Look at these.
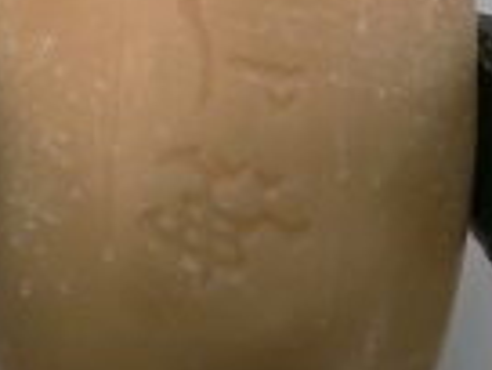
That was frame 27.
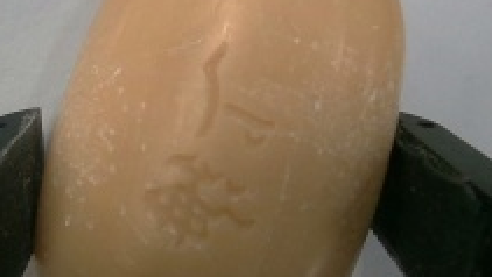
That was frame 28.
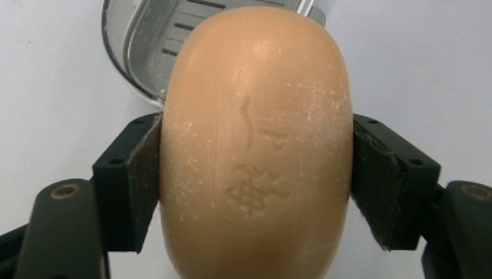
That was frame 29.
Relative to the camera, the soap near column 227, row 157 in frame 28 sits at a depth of 7.6 centimetres.
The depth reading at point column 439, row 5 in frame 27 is 8.8 centimetres.
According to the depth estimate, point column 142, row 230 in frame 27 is 8.0 centimetres from the camera.
